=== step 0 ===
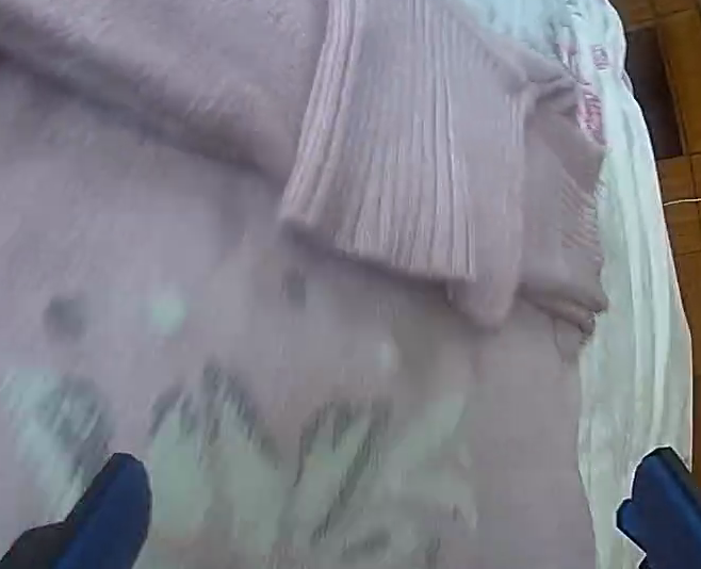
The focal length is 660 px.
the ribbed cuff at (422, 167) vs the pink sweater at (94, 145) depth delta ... 13.2 centimetres
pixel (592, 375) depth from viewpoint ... 46.9 centimetres
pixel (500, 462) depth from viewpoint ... 31.3 centimetres
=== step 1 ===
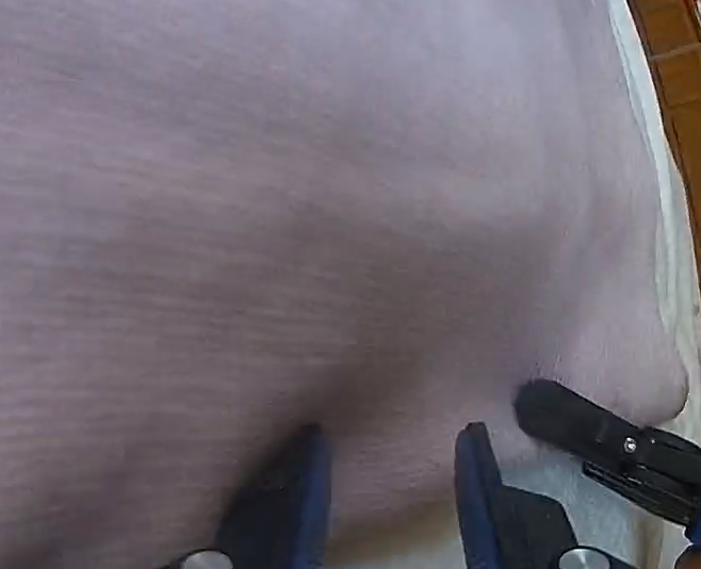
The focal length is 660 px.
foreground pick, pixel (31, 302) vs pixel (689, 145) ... pixel (31, 302)
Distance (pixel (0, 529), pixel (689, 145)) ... 191.0 centimetres
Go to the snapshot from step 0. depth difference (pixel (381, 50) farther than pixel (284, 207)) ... 5.9 centimetres
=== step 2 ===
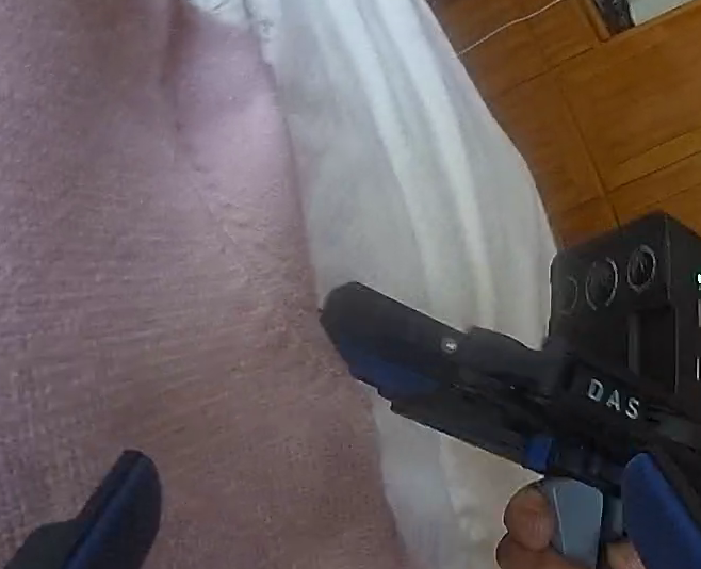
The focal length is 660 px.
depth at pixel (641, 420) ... 19.9 centimetres
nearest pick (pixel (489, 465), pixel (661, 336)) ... pixel (661, 336)
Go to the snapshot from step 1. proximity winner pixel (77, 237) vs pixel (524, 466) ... pixel (77, 237)
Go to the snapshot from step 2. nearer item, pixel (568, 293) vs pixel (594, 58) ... pixel (568, 293)
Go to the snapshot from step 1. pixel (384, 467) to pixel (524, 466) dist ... 7.6 centimetres
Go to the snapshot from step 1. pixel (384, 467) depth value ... 12.7 centimetres
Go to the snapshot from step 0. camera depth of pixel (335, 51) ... 24.4 centimetres
